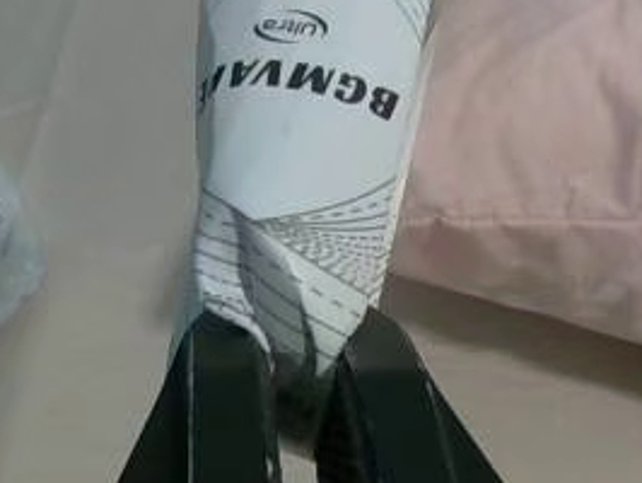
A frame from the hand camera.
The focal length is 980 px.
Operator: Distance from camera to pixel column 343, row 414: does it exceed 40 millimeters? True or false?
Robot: True
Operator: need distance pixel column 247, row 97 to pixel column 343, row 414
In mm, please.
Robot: ~37 millimeters
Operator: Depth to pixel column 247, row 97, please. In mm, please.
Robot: ~106 millimeters
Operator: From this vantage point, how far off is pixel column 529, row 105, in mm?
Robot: ~376 millimeters
